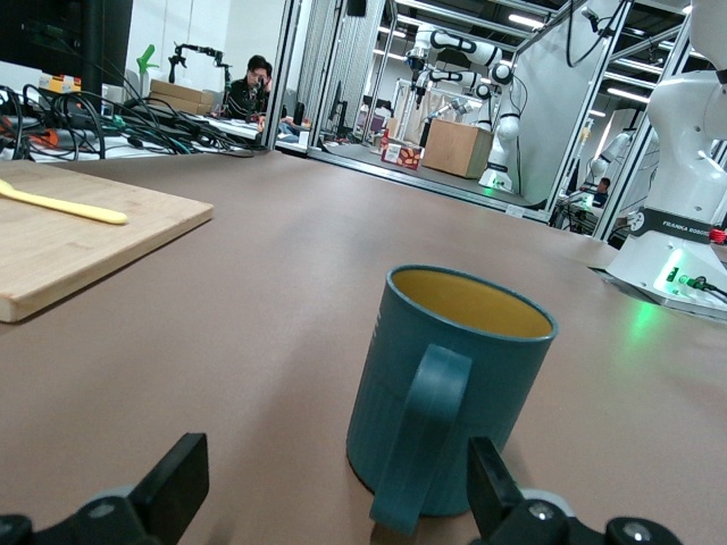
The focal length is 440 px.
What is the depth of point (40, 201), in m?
0.402
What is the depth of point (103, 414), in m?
0.208
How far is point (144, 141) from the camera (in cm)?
100.0
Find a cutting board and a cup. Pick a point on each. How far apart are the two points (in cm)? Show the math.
Cutting board: at (53, 252), depth ≈ 31.8 cm
Cup: at (458, 346), depth ≈ 16.9 cm
Offset in the image plane ≈ 26.7 cm
Depth offset = 31.8 - 16.9 = 14.9 cm
Total distance = √(offset in the image plane² + depth offset²) = √(26.7² + 14.9²) = 30.6 cm
